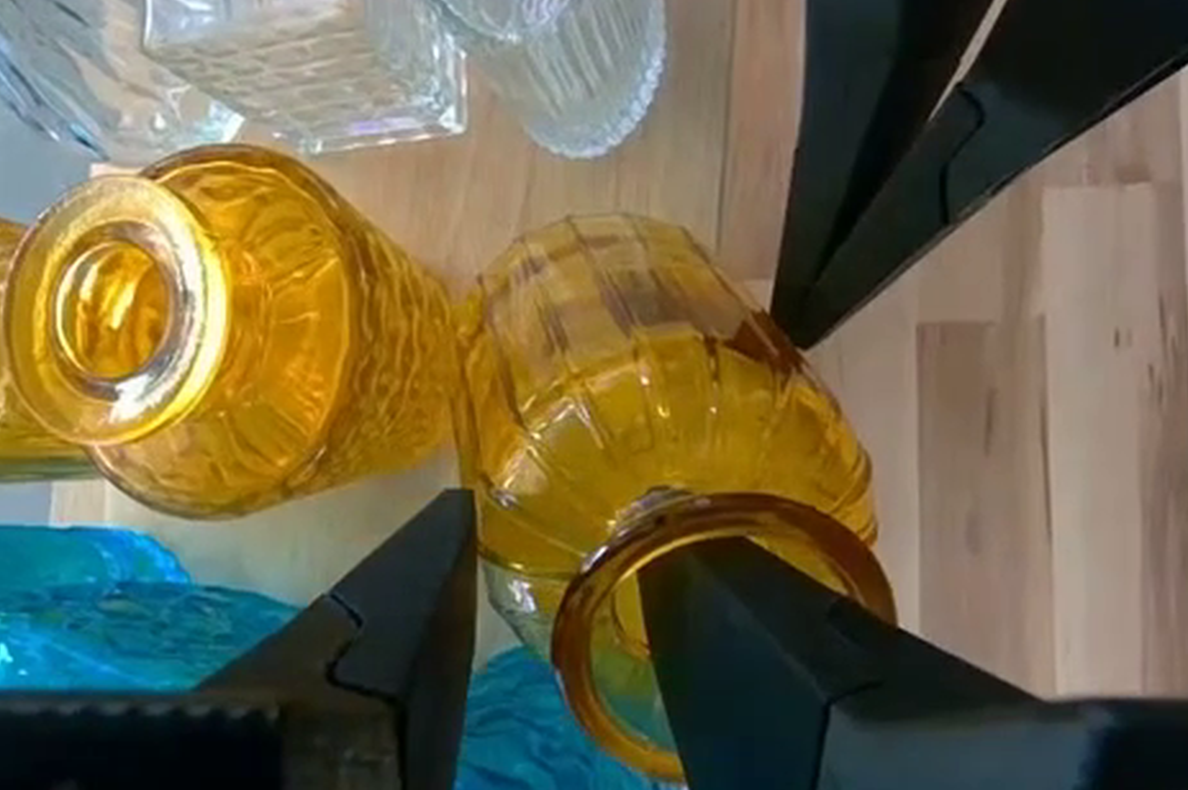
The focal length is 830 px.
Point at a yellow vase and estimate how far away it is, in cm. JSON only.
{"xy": [227, 339], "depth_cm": 13.1}
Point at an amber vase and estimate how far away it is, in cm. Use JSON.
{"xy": [655, 432], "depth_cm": 10.0}
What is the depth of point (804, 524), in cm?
9.7
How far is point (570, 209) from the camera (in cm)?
21.4
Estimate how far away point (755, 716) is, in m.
0.071
